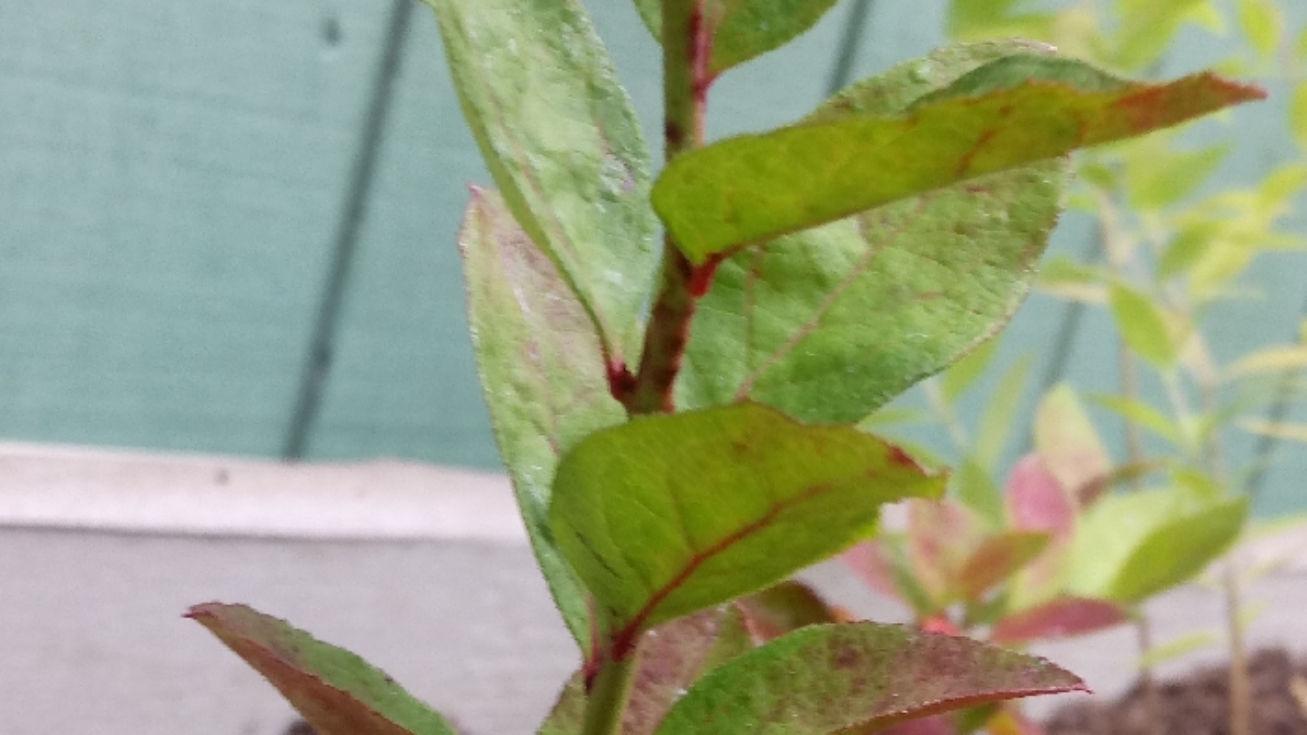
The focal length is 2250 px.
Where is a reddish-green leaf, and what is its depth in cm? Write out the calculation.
Pixel: (916, 144)
Edges: (658, 211), (1261, 90)
Apparent size = √((1261 - 658)² + (211 - 90)²) = 615 px
Physical size ≈ 5.0 cm
Distance from the camera = focal length × physical size / apparent size = 2250 × 5.0 / 615 = 18.3 cm
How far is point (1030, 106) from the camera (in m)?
0.18
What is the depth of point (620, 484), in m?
0.19
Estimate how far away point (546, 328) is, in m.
0.22
